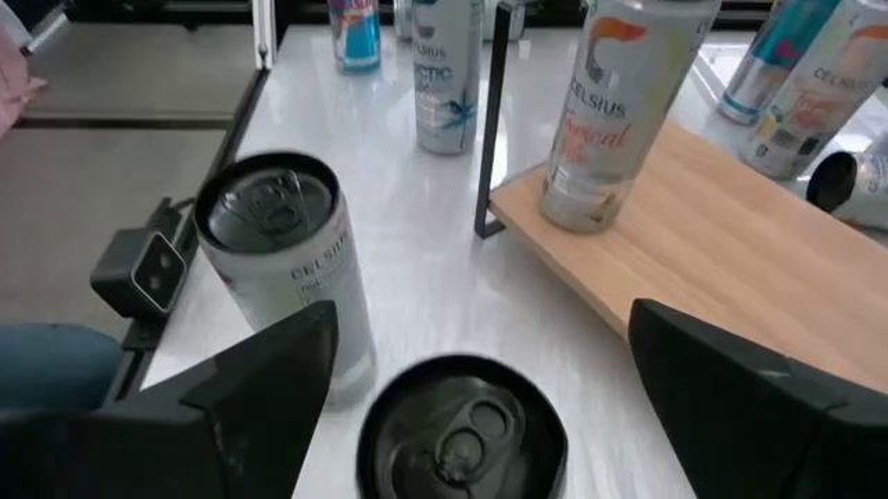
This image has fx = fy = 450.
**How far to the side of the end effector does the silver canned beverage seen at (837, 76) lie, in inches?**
Close to 11.5 inches to the right.

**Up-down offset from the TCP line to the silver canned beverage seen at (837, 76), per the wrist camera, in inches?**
Roughly 2.3 inches up.

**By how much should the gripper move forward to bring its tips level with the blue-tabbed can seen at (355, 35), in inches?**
Still 16.7 inches.

